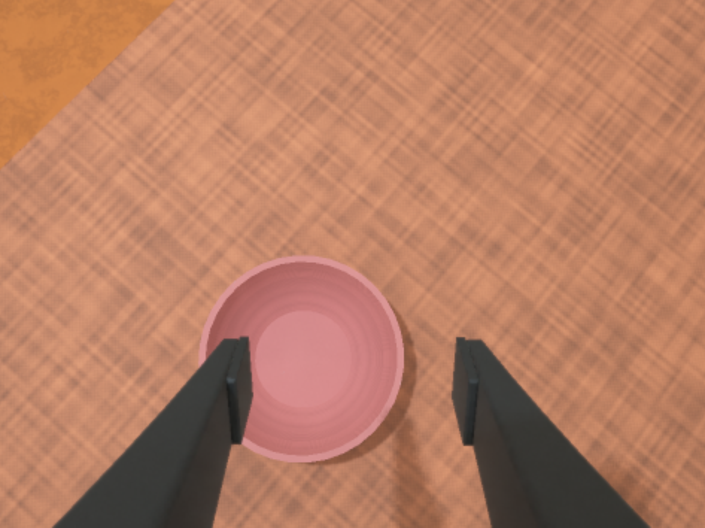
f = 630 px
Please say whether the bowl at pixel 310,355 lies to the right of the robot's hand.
no
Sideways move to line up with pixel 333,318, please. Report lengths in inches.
left 0.4 inches
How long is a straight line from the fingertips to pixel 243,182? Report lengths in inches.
8.4 inches
